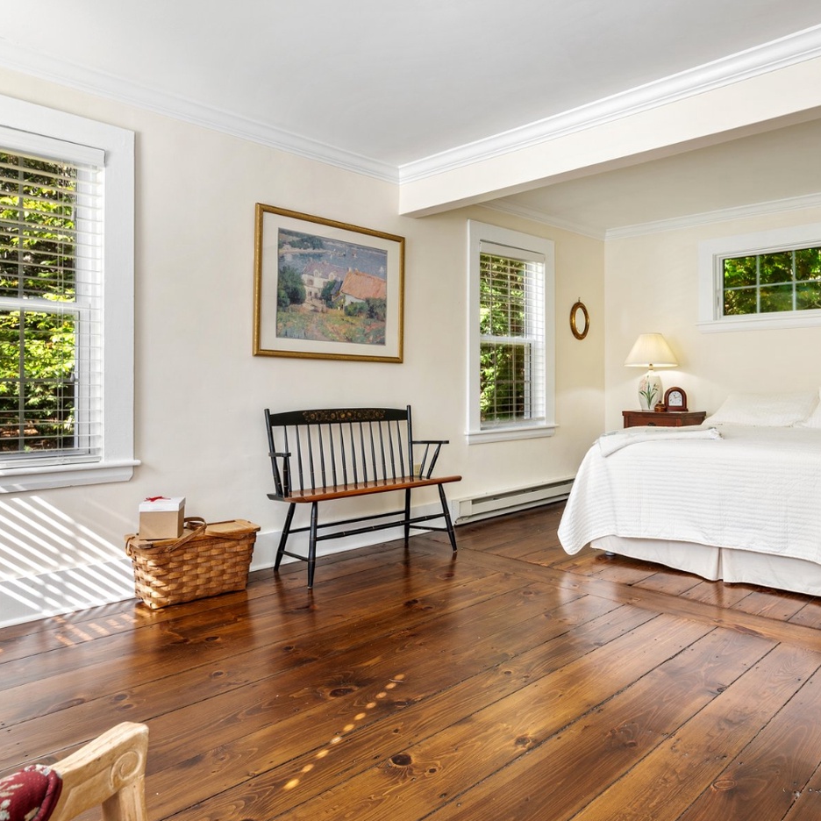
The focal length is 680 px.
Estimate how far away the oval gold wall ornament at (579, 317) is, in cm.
616.8
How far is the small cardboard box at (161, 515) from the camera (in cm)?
313.9
